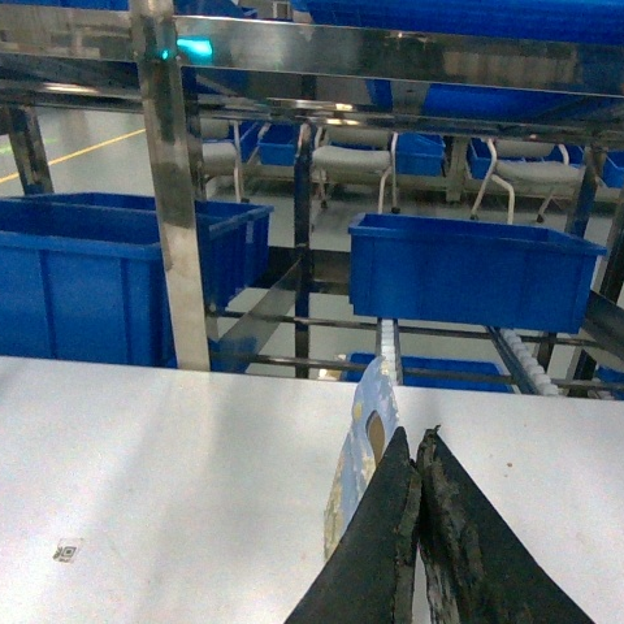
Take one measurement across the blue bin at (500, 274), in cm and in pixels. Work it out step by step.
True size ~ 44.9 cm
Endpoints: (351, 263), (589, 282)
Apparent size = sqrt((589 - 351)**2 + (282 - 263)**2) = 239 px
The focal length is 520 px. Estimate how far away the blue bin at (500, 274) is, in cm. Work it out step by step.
Distance = focal length * true size / apparent size = 520 * 44.9 / 239 = 97.7 cm
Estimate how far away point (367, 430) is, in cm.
32.7
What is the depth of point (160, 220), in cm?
50.8
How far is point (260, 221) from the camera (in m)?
1.172
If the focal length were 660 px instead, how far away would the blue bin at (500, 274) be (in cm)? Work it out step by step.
Distance = focal length * true size / apparent size = 660 * 44.9 / 239 = 124.0 cm
